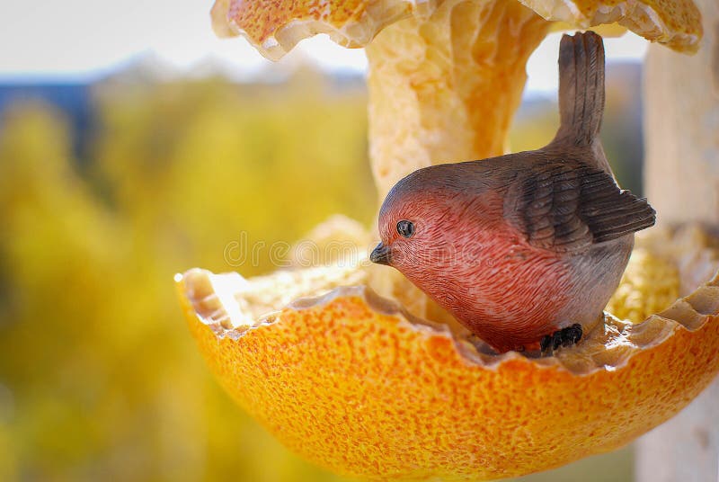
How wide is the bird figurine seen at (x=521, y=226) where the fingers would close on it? Roughly 0.059m
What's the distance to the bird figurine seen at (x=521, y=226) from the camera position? Roughly 0.257m
